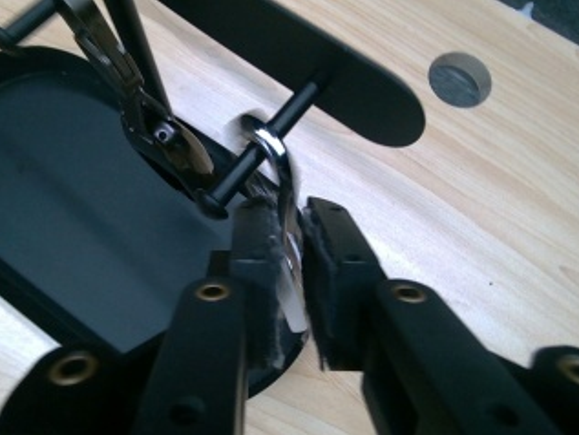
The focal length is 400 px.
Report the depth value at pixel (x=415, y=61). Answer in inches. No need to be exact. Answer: 13
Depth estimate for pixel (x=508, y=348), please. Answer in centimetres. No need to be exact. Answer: 27
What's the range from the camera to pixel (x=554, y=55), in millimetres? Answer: 332
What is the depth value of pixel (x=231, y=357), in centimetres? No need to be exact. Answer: 6
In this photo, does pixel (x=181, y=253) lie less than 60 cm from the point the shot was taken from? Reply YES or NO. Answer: YES.
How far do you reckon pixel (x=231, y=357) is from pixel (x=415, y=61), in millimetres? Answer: 317
